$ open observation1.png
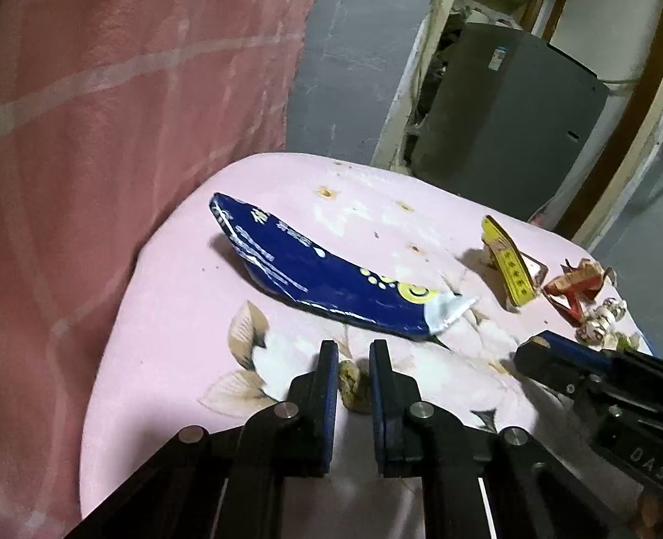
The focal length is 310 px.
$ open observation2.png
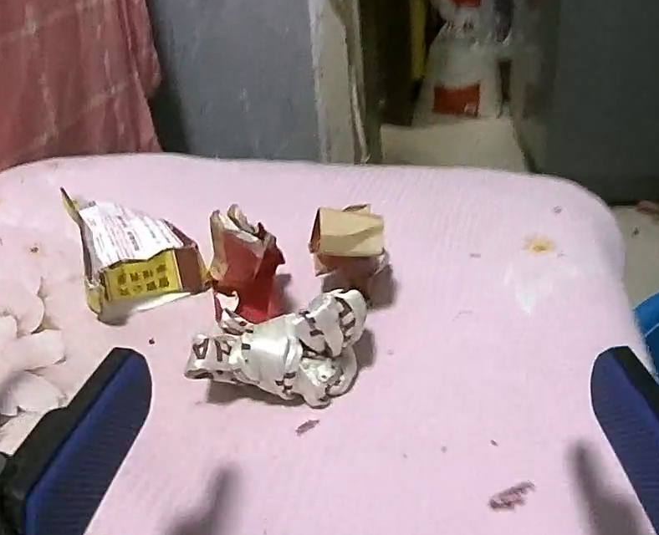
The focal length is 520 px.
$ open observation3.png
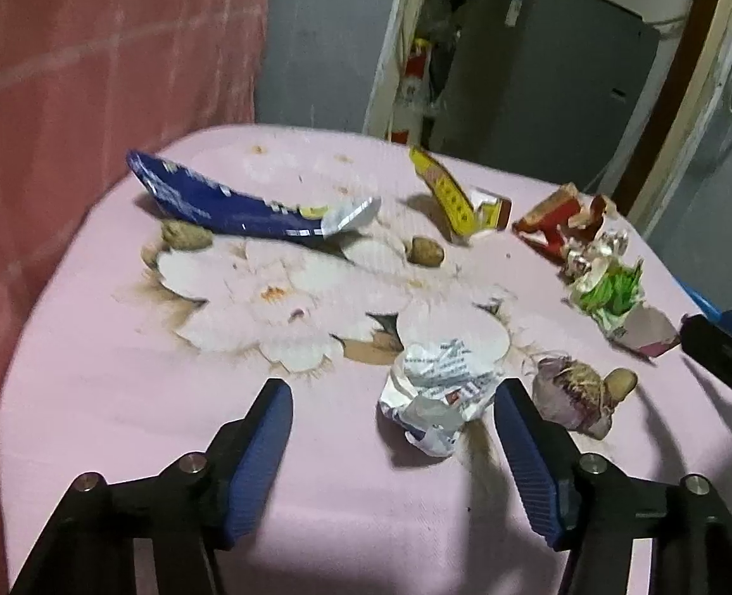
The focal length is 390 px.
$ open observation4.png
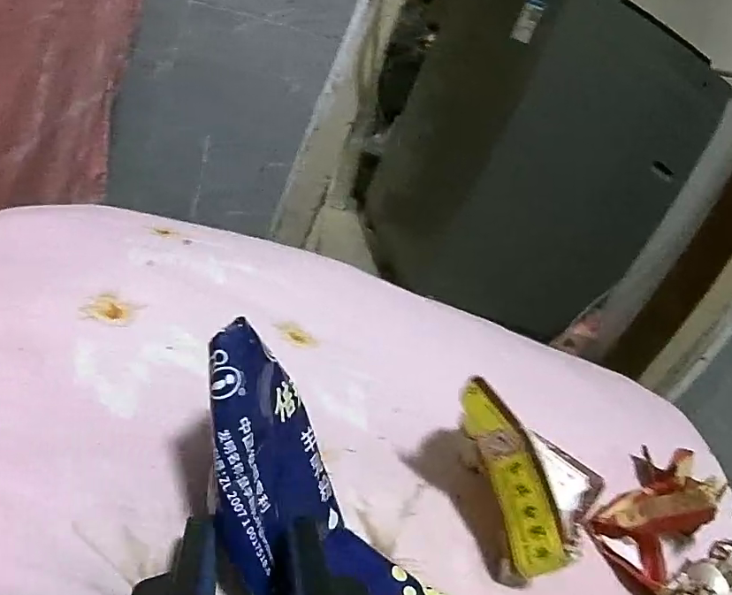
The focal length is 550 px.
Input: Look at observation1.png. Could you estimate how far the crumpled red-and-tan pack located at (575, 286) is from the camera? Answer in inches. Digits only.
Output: 7.7
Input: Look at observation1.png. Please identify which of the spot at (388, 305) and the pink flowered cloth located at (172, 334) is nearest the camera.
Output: pink flowered cloth located at (172, 334)
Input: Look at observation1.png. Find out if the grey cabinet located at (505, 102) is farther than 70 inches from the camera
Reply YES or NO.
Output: NO
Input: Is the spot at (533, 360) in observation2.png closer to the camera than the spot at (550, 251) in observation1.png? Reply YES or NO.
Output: YES
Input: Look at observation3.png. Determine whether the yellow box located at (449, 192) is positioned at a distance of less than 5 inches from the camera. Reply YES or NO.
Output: NO
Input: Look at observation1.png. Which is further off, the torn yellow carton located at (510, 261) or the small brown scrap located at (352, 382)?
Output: torn yellow carton
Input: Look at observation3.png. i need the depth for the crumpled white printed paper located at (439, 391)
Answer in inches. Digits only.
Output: 5.0
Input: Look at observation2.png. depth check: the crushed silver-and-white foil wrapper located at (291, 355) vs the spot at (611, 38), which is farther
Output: spot at (611, 38)
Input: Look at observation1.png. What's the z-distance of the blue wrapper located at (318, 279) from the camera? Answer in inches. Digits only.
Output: 6.0
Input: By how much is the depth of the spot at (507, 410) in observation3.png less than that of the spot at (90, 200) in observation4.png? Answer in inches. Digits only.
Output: 12.7
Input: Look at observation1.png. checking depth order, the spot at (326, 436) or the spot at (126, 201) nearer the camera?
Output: spot at (326, 436)
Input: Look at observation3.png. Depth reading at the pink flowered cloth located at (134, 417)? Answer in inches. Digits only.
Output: 4.5
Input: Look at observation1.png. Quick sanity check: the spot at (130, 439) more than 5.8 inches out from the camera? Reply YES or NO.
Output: NO
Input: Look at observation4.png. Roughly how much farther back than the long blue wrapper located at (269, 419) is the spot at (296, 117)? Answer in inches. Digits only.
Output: 17.4
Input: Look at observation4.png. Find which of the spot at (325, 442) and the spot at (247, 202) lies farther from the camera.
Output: spot at (247, 202)
